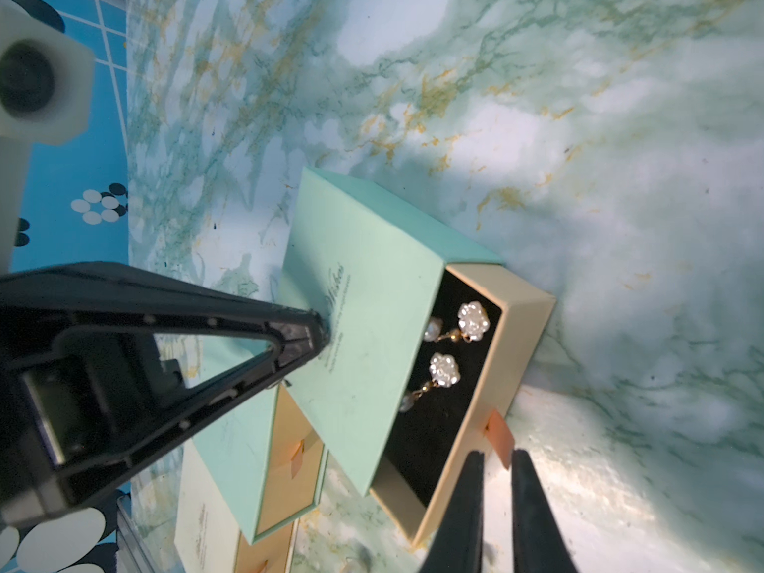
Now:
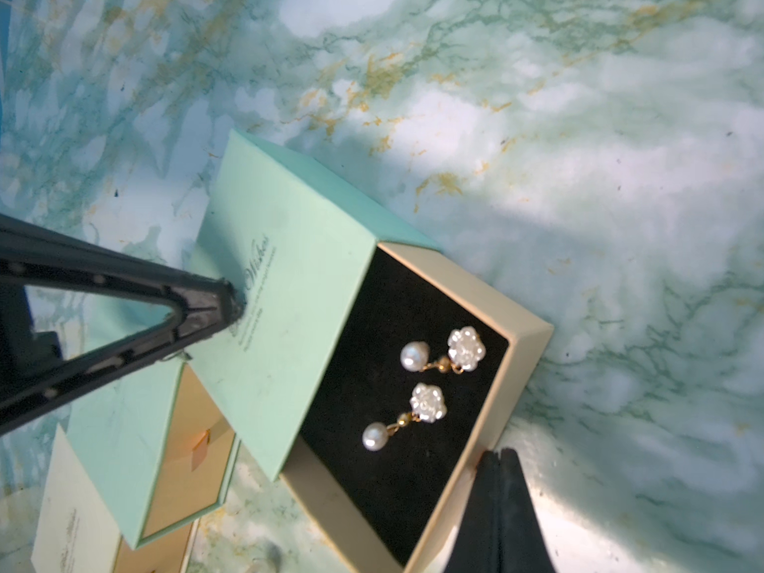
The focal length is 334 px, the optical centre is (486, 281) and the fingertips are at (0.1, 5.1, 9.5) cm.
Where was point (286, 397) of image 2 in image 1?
[369, 416]
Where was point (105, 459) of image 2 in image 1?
[224, 464]
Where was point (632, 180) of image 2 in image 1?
[723, 181]
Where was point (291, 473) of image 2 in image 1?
[377, 486]
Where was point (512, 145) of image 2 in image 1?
[577, 153]
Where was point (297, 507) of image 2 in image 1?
[381, 513]
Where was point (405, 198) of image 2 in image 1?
[467, 215]
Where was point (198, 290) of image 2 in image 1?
[293, 323]
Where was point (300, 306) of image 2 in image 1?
[376, 331]
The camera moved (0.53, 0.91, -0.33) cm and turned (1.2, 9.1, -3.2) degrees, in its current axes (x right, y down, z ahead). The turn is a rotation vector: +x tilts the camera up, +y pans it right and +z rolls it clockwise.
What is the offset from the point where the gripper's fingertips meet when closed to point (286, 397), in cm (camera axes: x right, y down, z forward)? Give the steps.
Same point in image 1: (369, 416)
Lens distortion: small
With the camera's turn undone = (369, 416) rotated by (-1.2, -9.1, 3.2) degrees = (295, 426)
Disparity in y = 426 - 397 = 29 px
Pixels from centre = 426 - 281 = 145 px
Depth = (focal length · move down - pixels from centre · move ahead) / disparity = (334 · 0.91 - 145 · (-0.33)) / 29 = (303.94 - (-47.85)) / 29 = 351.79 / 29 = 12.1 cm
Right of the camera ≈ -7.3 cm
Down from the camera ≈ 4.0 cm
From the fingertips = (right, down, depth) - fingertips = (-7.3, 4.0, 12.1) - (0.1, 5.1, 9.5) = (-7.4, -1.1, 2.6) cm
If I closed now, would that point be between the fingertips? no
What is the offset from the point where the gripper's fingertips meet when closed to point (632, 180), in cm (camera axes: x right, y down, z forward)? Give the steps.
Same point in image 1: (723, 181)
Lens distortion: small
With the camera's turn undone = (723, 181) rotated by (-1.2, -9.1, 3.2) degrees = (654, 208)
Disparity in y = 208 - 180 = 28 px
Pixels from centre = 208 - 281 = -73 px
Depth = (focal length · move down - pixels from centre · move ahead) / disparity = (334 · 0.91 - (-73) · (-0.33)) / 28 = (303.94 - 24.09) / 28 = 279.85 / 28 = 10.0 cm
Right of the camera ≈ 4.4 cm
Down from the camera ≈ -2.8 cm
From the fingertips = (right, down, depth) - fingertips = (4.4, -2.8, 10.0) - (0.1, 5.1, 9.5) = (4.3, -7.9, 0.5) cm
If I closed now, would that point be between the fingertips? no
